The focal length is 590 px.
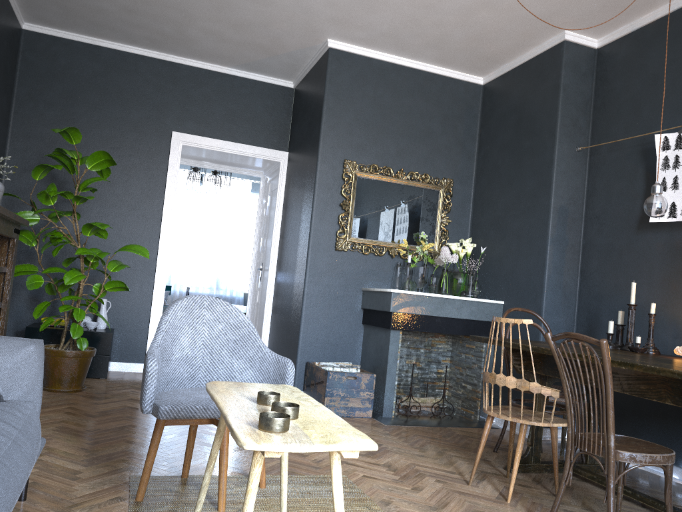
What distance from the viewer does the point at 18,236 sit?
3935 mm

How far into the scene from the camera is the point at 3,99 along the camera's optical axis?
16.0 ft

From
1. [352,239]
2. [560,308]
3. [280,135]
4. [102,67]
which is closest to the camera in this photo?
[560,308]

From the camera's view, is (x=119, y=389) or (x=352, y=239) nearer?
(x=119, y=389)

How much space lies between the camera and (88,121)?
538cm

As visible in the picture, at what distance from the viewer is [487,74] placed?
209 inches

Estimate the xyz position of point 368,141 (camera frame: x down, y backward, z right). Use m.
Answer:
(-1.06, -5.06, 0.24)

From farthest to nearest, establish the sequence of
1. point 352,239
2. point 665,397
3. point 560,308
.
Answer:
point 352,239
point 560,308
point 665,397

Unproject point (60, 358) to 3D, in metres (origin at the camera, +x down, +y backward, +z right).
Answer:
(0.65, -4.16, -1.97)

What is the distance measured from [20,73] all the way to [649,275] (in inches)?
209

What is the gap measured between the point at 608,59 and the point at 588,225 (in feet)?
4.05

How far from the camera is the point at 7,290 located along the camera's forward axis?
3855 millimetres

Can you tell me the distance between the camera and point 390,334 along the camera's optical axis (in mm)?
4489

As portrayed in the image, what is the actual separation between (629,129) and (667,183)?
0.64m

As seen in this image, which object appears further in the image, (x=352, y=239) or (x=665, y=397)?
(x=352, y=239)

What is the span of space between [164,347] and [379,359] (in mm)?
2456

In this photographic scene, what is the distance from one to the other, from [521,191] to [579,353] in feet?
7.77

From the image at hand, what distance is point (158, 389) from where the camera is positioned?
242 centimetres

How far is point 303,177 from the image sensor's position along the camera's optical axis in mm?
5283

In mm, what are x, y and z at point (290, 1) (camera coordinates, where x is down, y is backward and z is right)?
(-1945, -4360, -376)

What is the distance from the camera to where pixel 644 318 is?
3810mm

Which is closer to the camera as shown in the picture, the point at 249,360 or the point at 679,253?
the point at 249,360

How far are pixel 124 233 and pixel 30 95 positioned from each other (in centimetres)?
144
